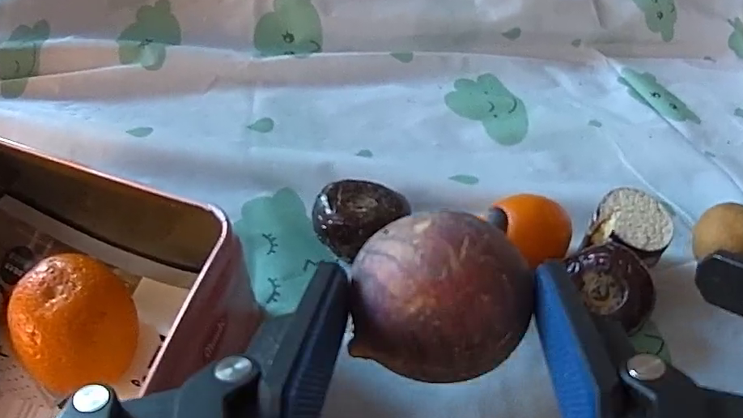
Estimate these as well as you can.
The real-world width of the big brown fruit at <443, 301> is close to 4.2cm.
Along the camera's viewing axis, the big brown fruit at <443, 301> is 10.3cm out.
